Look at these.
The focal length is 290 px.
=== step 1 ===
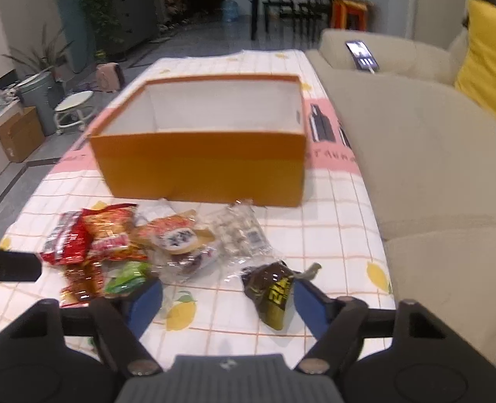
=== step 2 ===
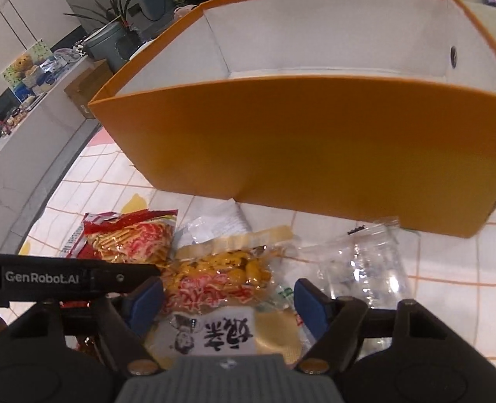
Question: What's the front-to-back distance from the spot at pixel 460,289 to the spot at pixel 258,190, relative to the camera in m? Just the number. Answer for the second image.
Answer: 0.07

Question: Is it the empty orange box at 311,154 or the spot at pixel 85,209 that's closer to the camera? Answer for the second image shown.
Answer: empty orange box at 311,154

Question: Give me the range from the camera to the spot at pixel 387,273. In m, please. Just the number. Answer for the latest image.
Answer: 0.16

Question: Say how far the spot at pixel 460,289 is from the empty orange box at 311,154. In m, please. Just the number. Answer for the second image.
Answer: 0.13

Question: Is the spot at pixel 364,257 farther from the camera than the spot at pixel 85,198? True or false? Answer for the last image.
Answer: False.

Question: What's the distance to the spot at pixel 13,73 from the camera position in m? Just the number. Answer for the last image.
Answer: 1.16

